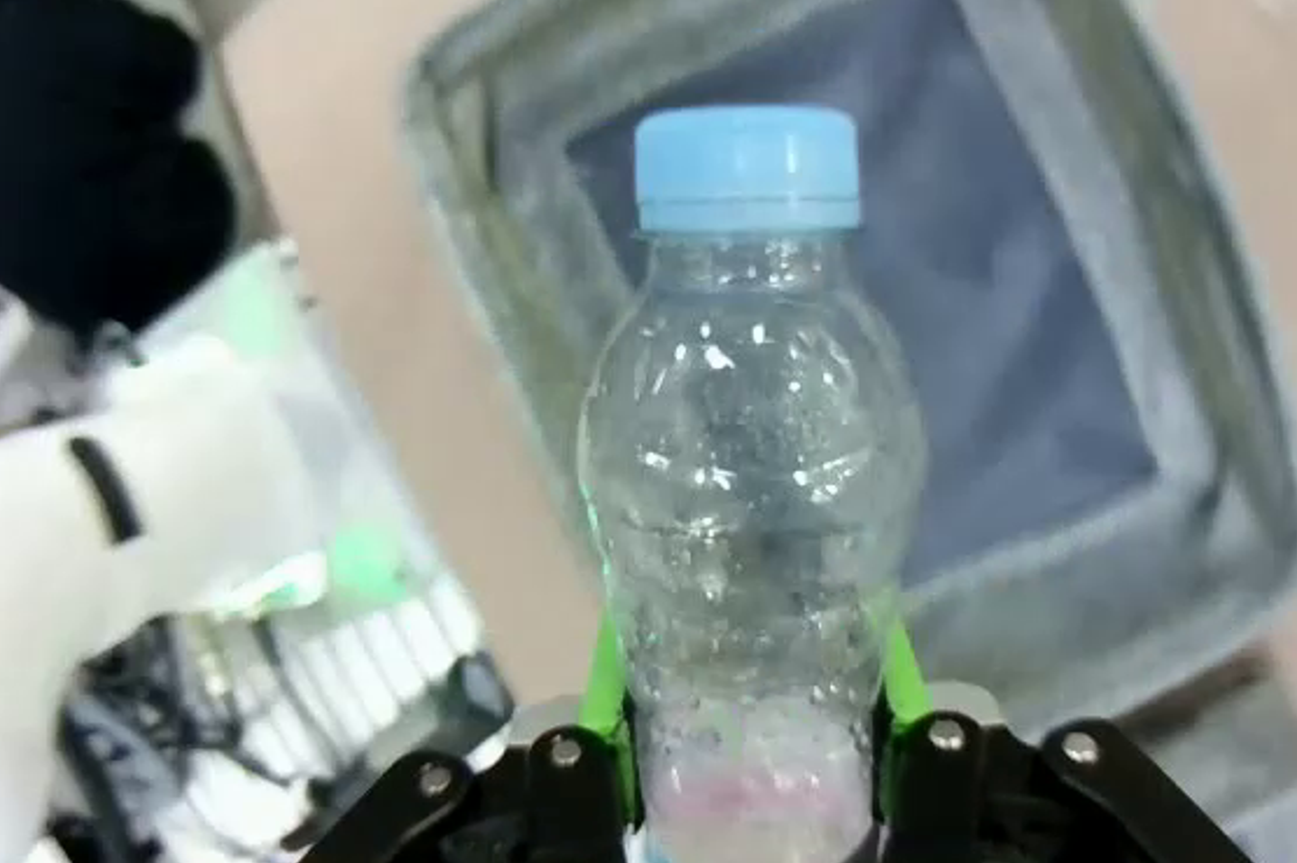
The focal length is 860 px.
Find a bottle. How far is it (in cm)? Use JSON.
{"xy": [752, 446], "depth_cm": 9.8}
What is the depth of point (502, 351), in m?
0.254
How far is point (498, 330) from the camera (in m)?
0.256
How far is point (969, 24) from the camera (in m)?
0.283
